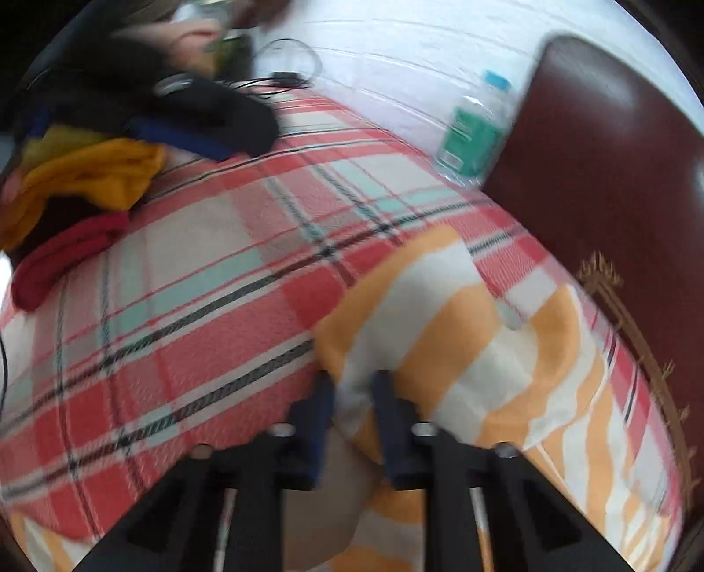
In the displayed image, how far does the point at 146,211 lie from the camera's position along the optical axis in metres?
0.191

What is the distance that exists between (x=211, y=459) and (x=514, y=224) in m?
0.339

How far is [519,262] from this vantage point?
0.727ft

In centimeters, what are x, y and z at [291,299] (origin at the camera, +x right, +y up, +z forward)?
(-3.8, 0.5, 16.2)

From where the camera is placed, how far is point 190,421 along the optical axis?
0.367 feet

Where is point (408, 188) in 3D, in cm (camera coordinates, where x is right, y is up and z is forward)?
(5.7, 12.5, 26.0)

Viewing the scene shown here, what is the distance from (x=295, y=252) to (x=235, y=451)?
142 mm

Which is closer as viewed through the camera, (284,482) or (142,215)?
(284,482)

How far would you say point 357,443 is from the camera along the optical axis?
0.391 ft

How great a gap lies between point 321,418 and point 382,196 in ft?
0.701

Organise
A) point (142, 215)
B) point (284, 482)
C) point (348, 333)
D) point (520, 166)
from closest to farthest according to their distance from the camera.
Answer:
1. point (284, 482)
2. point (348, 333)
3. point (142, 215)
4. point (520, 166)

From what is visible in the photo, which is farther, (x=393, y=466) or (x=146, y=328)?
(x=146, y=328)

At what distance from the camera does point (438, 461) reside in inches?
2.58

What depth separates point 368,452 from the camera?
0.380ft

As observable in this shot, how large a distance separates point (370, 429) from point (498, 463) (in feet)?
0.209

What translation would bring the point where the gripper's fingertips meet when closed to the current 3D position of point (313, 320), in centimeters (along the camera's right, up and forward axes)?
(-2.5, 2.9, 2.7)

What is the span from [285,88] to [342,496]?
731 mm

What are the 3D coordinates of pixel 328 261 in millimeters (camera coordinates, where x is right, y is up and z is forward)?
(-18, 31, 182)

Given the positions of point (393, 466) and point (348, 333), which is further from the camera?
point (348, 333)

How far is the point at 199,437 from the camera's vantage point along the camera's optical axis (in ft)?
0.356

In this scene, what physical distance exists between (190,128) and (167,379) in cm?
12.6

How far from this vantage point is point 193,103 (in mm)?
64

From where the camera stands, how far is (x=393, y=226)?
21.5 cm

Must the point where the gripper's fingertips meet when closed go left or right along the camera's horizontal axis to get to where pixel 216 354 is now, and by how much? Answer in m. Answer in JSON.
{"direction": "left", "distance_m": 0.078}

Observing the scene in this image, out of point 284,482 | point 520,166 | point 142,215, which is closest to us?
point 284,482

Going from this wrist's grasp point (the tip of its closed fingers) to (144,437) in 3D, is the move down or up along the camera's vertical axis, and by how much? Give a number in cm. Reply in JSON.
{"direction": "down", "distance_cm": 3.3}

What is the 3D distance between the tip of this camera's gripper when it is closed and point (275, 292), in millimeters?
76
